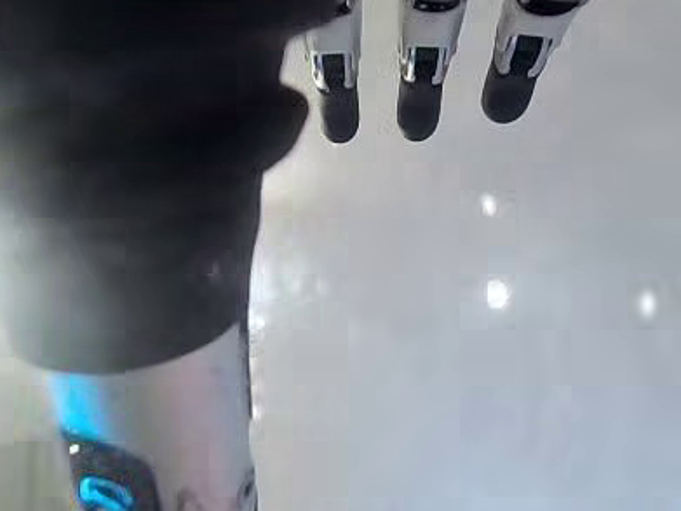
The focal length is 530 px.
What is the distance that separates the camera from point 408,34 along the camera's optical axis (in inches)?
5.71

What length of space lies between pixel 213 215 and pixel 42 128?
0.016 m

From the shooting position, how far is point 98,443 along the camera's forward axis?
0.197ft

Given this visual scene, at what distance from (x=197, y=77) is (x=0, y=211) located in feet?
0.070

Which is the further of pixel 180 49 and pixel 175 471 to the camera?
pixel 175 471

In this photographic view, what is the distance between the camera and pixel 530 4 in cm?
12.1

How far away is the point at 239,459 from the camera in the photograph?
0.210 ft

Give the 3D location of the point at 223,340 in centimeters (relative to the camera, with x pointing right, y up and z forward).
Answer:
(-1.4, -1.0, 6.0)

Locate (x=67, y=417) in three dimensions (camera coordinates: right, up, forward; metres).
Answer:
(-0.032, -0.019, 0.060)

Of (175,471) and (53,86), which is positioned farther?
(175,471)

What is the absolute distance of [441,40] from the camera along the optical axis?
14.8 cm

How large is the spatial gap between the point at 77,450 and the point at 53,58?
1.78 inches

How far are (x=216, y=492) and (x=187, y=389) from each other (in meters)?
0.017

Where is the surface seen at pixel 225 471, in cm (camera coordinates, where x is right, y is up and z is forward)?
(-1.5, -2.8, 6.7)

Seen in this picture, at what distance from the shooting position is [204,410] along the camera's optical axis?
2.44 inches

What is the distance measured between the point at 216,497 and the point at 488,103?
179 millimetres

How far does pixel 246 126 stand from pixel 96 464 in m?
0.044

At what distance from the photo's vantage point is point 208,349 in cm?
5.9

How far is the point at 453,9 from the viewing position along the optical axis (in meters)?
0.131

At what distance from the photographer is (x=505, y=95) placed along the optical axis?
18.7 cm

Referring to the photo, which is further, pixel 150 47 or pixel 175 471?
pixel 175 471
